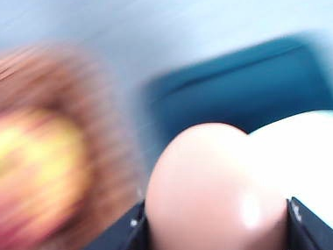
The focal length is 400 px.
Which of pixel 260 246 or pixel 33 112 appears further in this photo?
pixel 33 112

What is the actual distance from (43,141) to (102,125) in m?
0.035

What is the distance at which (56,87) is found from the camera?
0.832 ft

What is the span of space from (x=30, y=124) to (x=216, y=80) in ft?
0.496

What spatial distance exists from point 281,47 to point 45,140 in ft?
0.700

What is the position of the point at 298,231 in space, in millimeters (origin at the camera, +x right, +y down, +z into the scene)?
(35, 28, 103)

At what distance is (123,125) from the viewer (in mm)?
312

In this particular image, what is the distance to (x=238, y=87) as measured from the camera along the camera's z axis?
329 mm

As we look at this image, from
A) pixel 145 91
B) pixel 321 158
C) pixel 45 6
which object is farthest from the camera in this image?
pixel 45 6

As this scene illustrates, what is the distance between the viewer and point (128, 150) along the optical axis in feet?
1.001

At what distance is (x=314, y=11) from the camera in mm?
362

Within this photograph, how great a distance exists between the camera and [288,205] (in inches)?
4.58

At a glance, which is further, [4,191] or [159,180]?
[4,191]

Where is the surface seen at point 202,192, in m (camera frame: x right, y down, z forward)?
(0.009, 0.018, 0.104)

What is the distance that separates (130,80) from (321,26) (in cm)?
18.6

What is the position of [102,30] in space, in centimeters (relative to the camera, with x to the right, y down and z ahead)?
(-5.2, -7.9, 33.9)

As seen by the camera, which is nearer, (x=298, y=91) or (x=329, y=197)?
(x=329, y=197)

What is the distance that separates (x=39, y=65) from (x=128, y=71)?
0.287ft

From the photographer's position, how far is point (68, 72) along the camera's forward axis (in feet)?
0.860

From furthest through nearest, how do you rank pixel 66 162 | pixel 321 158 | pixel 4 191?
pixel 321 158 → pixel 66 162 → pixel 4 191

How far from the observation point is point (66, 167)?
24.1cm

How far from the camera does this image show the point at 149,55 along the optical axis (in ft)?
1.098

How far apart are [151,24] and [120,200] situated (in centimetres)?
16.6
